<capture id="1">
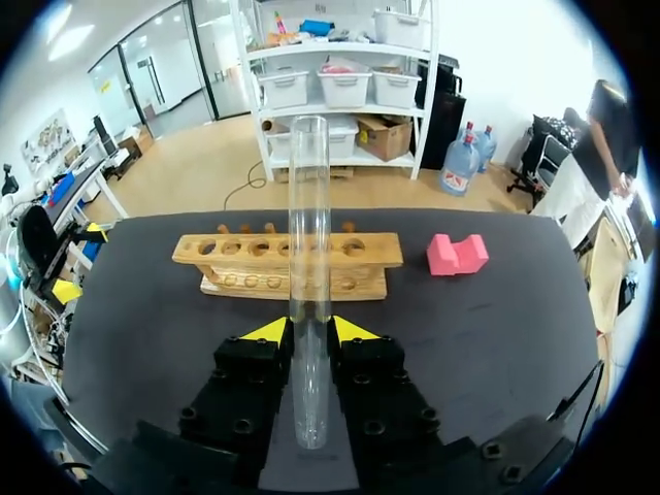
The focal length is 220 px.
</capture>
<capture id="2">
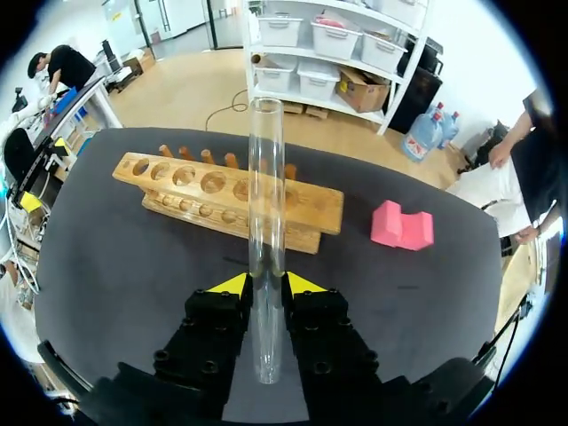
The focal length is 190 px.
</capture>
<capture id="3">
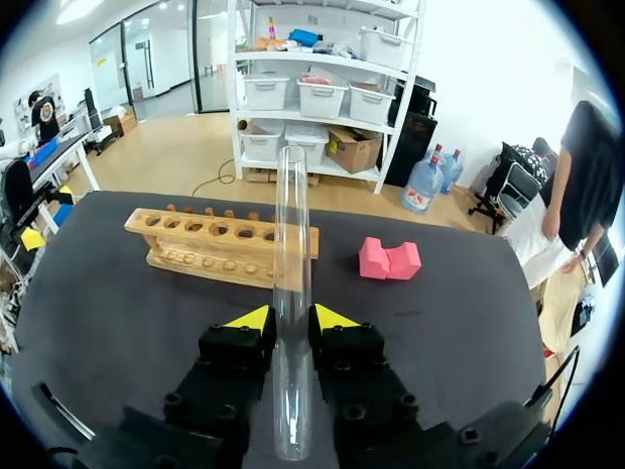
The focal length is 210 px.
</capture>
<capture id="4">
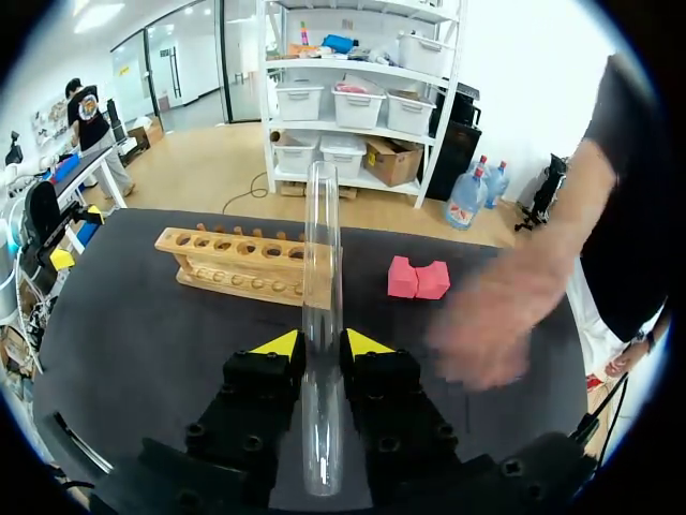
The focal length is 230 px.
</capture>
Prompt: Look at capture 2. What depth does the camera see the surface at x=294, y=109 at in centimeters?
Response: Approx. 138.8 cm

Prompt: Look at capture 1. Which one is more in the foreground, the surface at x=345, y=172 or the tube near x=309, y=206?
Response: The tube near x=309, y=206

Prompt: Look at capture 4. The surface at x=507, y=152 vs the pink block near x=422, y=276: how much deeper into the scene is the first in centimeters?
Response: Approx. 120.8 cm

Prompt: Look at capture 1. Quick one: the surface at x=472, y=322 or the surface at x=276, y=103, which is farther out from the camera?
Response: The surface at x=276, y=103

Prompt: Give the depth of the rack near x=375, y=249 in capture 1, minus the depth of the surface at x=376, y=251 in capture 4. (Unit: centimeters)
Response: -16.0 cm

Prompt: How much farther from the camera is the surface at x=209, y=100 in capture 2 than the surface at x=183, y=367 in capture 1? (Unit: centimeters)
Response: 136.6 cm

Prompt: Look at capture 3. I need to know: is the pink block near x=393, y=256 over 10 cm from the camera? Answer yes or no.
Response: Yes

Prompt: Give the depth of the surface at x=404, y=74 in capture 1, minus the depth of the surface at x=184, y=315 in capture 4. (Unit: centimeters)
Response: 69.7 cm

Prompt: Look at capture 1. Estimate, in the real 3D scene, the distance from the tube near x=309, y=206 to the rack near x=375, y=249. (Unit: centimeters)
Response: Approx. 11.0 cm

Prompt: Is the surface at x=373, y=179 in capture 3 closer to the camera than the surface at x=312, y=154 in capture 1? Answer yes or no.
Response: No

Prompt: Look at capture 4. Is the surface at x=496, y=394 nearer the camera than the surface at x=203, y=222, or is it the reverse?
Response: The surface at x=496, y=394

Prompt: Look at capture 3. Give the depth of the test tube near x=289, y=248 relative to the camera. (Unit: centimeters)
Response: Approx. 10.6 cm

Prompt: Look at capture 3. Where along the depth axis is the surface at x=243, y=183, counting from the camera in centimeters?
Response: Approx. 161.2 cm

